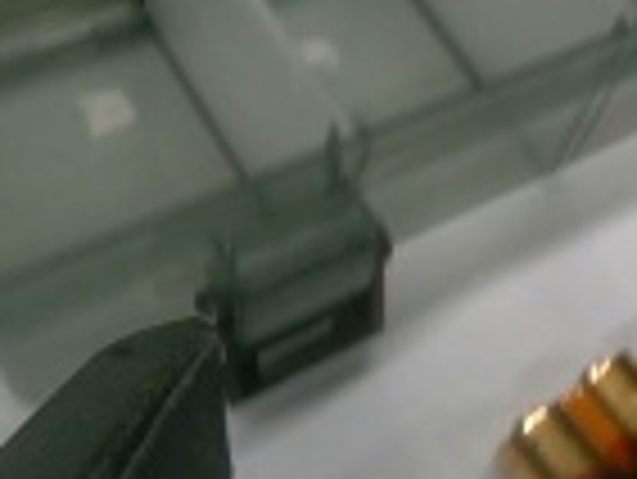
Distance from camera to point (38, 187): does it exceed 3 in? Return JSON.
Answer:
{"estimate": true}
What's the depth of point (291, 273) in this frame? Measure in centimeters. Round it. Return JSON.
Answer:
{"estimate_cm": 13}
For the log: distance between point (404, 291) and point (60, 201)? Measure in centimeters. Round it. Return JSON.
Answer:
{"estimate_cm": 6}
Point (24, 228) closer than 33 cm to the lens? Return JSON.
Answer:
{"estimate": true}
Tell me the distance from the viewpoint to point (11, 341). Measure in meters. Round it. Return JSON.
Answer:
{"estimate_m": 0.12}
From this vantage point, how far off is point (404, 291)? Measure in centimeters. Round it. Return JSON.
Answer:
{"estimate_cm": 16}
